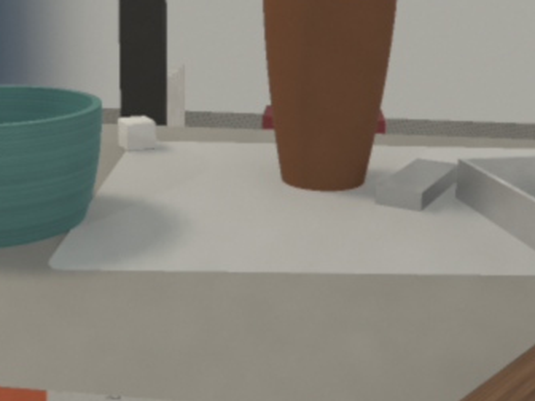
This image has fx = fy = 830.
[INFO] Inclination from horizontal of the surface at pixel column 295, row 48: 85°
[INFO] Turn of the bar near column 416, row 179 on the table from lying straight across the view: 62°
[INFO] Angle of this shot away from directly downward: 73°
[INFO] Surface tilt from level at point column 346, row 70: 84°
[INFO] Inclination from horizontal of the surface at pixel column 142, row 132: 90°
